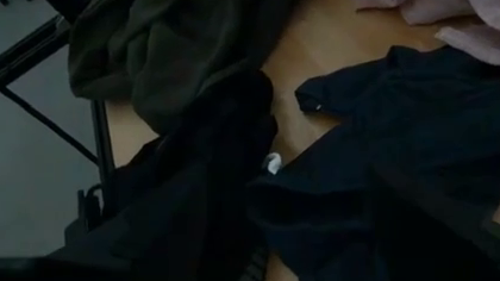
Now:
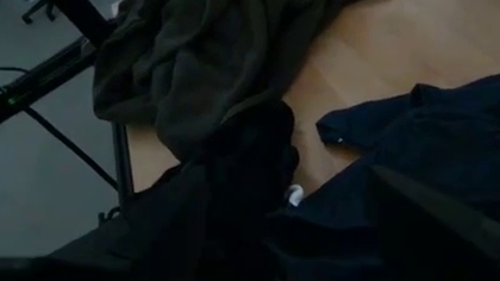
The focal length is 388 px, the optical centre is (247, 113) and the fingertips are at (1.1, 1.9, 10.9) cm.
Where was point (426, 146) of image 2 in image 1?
[400, 108]
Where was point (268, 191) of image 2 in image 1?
[247, 160]
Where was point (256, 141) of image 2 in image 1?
[235, 111]
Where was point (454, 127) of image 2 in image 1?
[427, 89]
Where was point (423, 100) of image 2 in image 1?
[398, 64]
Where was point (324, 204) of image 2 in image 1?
[303, 171]
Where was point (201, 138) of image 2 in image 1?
[179, 111]
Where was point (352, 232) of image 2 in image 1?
[331, 197]
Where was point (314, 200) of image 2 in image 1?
[294, 168]
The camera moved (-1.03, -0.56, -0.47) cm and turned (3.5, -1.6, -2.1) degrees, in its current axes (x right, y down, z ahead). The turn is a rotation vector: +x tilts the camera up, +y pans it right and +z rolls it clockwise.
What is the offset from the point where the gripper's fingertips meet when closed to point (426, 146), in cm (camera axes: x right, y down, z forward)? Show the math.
In image 1: (400, 108)
Lens distortion: small
Without the rotation = (400, 108) rotated by (-3.5, 1.6, 2.1) degrees = (413, 138)
Parallax in x = 413 - 426 = -13 px
Pixels from centre = 413 - 247 = 166 px
Depth = (focal length * move right - pixels from centre * move ahead) / parallax = (388 * (-1.03) - 166 * (-0.47)) / (-13) = (-399.64 - (-78.02)) / (-13) = -321.62 / (-13) = 24.7 cm
Right of the camera = (x - centre x) * depth / focal length = (426 - 247) * 24.7 / 388 = 11.4 cm
Down from the camera = (y - centre y) * depth / focal length = (146 - 113) * 24.7 / 388 = 2.1 cm
From the fingertips = (right, down, depth) - fingertips = (11.4, 2.1, 24.7) - (1.1, 1.9, 10.9) = (10.3, 0.2, 13.8) cm
Between the fingers? no
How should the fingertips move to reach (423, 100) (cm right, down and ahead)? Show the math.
In image 1: (398, 64)
Lens distortion: small
Without the rotation = (398, 64) rotated by (-3.5, 1.6, 2.1) degrees = (411, 93)
Parallax in x = 411 - 423 = -12 px
Pixels from centre = 411 - 247 = 164 px
Depth = (focal length * move right - pixels from centre * move ahead) / parallax = (388 * (-1.03) - 164 * (-0.47)) / (-12) = (-399.64 - (-77.08)) / (-12) = -322.56 / (-12) = 26.9 cm
Right of the camera = (x - centre x) * depth / focal length = (423 - 247) * 26.9 / 388 = 12.2 cm
Down from the camera = (y - centre y) * depth / focal length = (100 - 113) * 26.9 / 388 = -0.9 cm
From the fingertips = (right, down, depth) - fingertips = (12.2, -0.9, 26.9) - (1.1, 1.9, 10.9) = (11.1, -2.8, 16.0) cm
Between the fingers? no
